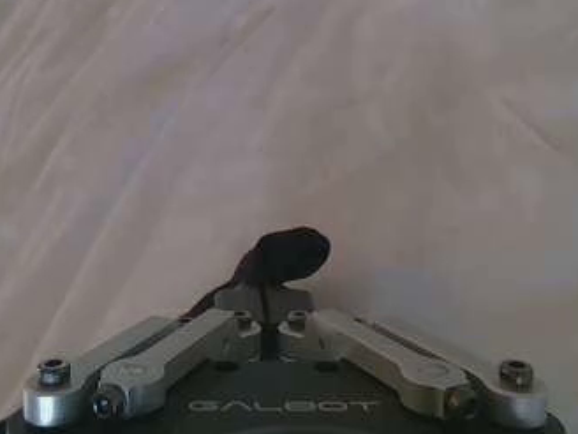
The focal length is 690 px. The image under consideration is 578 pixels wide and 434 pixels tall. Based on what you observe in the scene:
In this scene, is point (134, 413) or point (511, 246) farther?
point (511, 246)

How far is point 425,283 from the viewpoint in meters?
0.222

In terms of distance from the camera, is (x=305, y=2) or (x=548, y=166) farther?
(x=305, y=2)

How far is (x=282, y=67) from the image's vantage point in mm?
362

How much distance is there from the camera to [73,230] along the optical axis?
38.3cm

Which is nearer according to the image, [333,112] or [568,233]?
[568,233]

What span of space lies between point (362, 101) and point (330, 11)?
0.093 metres

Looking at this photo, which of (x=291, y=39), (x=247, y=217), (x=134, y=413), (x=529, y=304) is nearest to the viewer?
(x=134, y=413)

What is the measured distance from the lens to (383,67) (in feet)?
1.001

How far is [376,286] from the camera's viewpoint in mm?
234

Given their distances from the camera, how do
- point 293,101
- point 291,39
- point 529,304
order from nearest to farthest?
point 529,304, point 293,101, point 291,39

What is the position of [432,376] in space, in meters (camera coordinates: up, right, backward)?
(-0.028, 0.025, -0.129)

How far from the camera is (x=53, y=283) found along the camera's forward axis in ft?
1.186

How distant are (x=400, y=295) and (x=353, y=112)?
10.2cm

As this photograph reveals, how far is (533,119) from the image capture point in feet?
0.764

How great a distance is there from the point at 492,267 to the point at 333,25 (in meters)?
0.189

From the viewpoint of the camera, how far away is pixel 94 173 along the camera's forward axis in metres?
0.412

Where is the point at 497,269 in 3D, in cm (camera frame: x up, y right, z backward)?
(-1.4, 6.0, -20.8)

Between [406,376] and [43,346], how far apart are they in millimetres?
248

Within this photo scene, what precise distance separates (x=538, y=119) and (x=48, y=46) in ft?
1.793

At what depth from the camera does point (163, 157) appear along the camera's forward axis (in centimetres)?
37.4

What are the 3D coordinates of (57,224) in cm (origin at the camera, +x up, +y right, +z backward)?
(-0.5, -13.6, -39.7)

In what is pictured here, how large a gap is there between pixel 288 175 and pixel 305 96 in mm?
51
